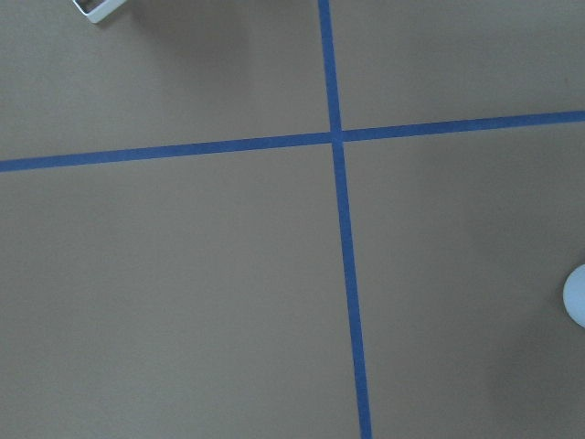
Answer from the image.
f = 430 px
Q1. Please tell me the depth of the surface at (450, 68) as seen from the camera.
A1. Roughly 14.7 in

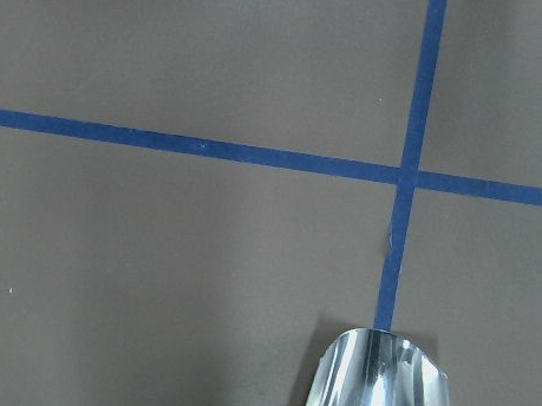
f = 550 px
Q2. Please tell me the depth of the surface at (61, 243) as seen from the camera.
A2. Roughly 12.5 in

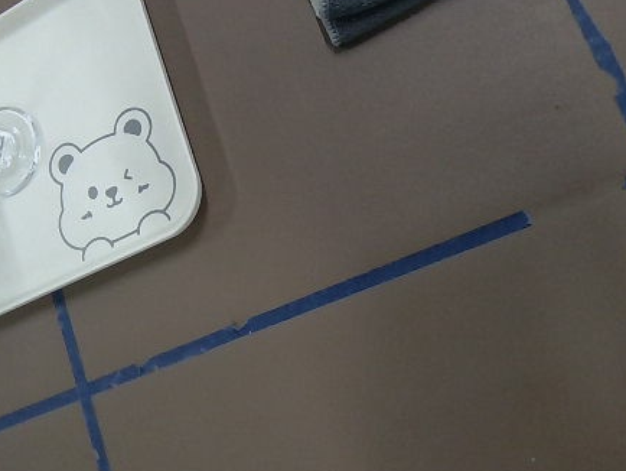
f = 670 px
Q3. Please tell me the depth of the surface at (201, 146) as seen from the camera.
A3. Roughly 18.0 in

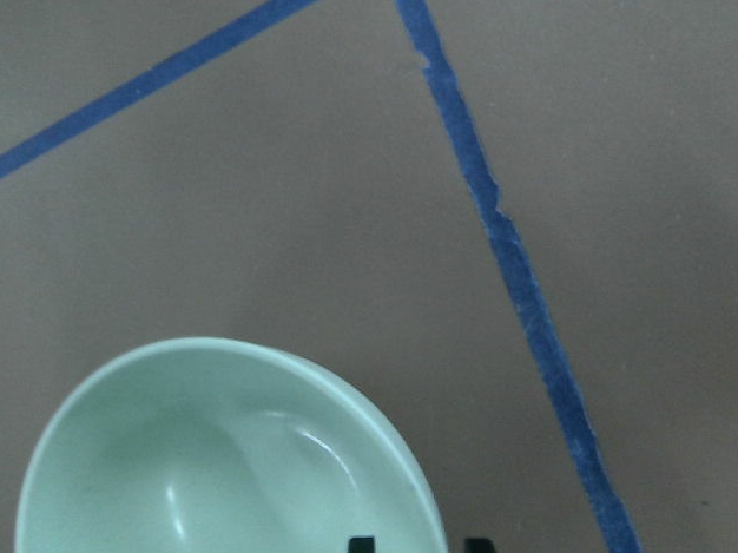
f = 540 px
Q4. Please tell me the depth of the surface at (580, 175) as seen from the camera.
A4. Roughly 6.9 in

